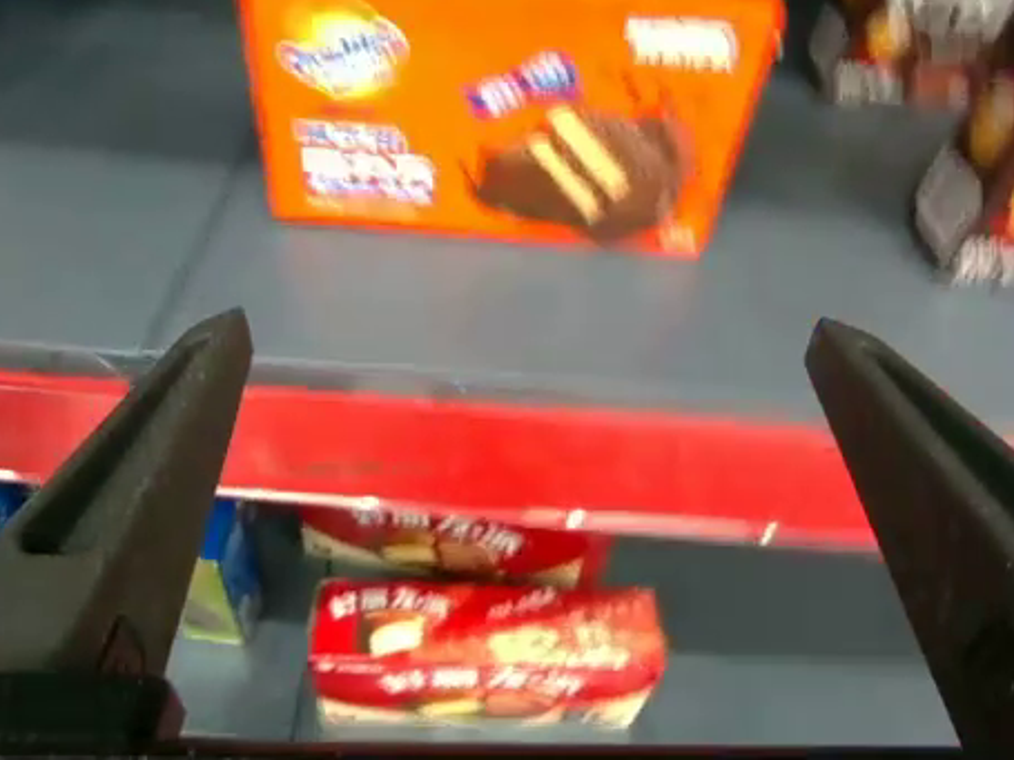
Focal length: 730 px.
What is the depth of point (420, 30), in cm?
25.7
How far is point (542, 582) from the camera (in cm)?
57.4
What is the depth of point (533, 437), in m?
0.25
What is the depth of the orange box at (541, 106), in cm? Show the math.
Physical size ≈ 18.6 cm
Endpoints: (257, 106), (754, 106)
Apparent size = 754 - 257 = 497 px
Depth = focal length · physical size / apparent size = 730 · 18.6 / 497 = 27.3 cm
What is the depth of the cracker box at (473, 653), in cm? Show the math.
Physical size ≈ 24.1 cm
Endpoints: (310, 651), (664, 657)
Apparent size = √((664 - 310)² + (657 - 651)²) = 354 px
Depth = focal length · physical size / apparent size = 730 · 24.1 / 354 = 49.7 cm
